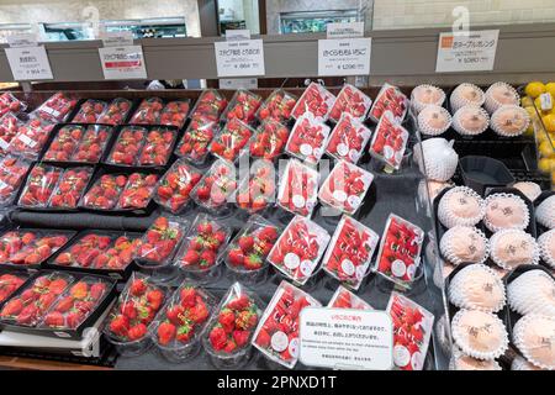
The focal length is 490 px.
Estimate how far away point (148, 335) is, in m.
0.953
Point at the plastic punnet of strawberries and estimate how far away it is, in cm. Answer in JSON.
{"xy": [283, 325], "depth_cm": 90.8}
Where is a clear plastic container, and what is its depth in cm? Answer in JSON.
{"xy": [232, 328], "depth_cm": 93.9}
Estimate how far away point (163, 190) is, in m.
1.190
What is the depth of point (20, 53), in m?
1.401
